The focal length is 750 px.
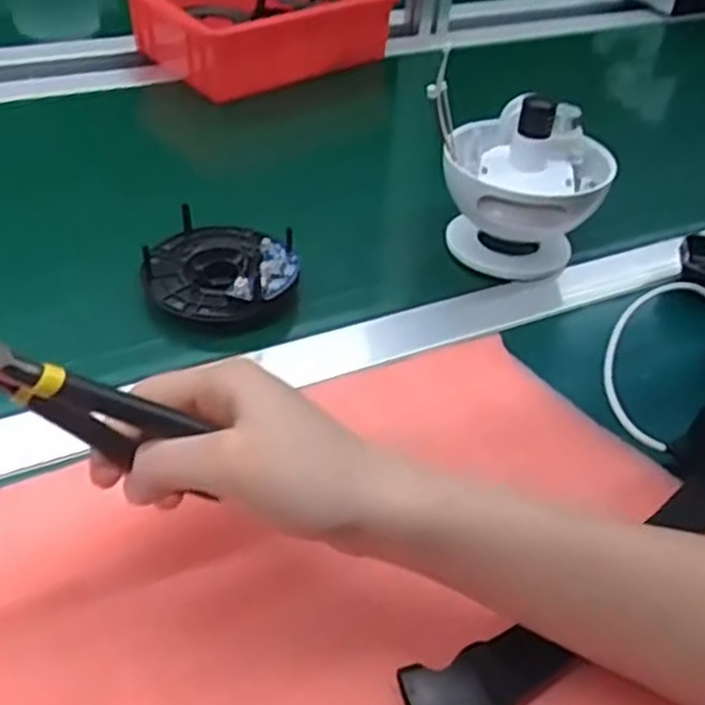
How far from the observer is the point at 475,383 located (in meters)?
0.442

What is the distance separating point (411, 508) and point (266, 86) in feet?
1.926

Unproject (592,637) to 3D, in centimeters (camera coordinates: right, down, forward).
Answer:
(9.6, 11.4, 29.9)

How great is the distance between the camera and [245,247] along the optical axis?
1.706 feet

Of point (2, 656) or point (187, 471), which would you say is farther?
point (2, 656)

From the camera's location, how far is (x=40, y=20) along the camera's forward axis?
109.4 centimetres

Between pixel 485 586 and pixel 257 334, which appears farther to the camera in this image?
pixel 257 334

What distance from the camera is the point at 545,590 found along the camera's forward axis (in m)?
0.297

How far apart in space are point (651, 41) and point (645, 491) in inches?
33.71

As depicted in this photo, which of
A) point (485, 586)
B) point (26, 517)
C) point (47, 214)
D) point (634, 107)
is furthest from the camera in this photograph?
point (634, 107)

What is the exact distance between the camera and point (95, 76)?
757 mm

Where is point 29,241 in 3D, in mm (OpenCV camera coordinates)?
(-308, -106, 715)

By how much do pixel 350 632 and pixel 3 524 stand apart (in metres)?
0.170

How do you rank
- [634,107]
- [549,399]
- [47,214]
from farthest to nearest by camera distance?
[634,107]
[47,214]
[549,399]

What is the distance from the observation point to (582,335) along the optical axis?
1.925 feet

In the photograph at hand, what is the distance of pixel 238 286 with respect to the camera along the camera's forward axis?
0.479 metres

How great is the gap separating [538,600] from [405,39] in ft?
2.612

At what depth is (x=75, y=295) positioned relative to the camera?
0.726 meters

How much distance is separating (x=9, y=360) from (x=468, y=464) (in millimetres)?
257

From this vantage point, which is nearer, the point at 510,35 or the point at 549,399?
the point at 549,399

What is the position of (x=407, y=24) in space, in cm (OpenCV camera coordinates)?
(6.8, -40.2, 92.0)

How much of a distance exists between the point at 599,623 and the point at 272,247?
1.058ft

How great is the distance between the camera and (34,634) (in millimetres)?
310
